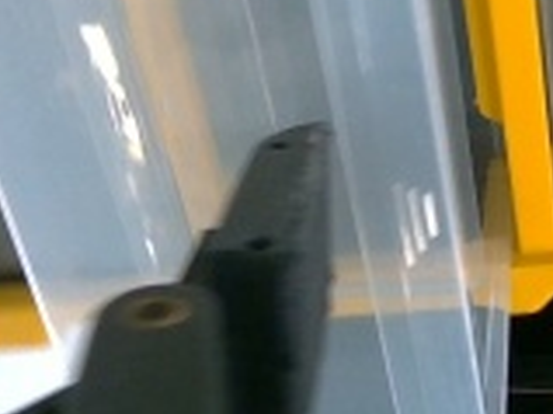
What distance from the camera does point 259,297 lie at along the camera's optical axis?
79mm

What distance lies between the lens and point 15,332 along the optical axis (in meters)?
0.26

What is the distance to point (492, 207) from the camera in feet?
0.68

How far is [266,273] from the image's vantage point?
7.7 centimetres

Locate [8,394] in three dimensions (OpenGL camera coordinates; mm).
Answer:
(-100, -71, -317)

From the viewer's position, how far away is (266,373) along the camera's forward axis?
8.2 cm

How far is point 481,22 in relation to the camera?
0.609 feet

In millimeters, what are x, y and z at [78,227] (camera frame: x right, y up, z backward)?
(-32, -3, -131)

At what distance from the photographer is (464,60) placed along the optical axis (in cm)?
19.4

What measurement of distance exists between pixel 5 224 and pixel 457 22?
0.524ft

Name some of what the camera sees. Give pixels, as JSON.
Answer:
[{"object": "clear drawer", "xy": [189, 53]}]

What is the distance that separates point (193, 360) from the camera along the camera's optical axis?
0.07m
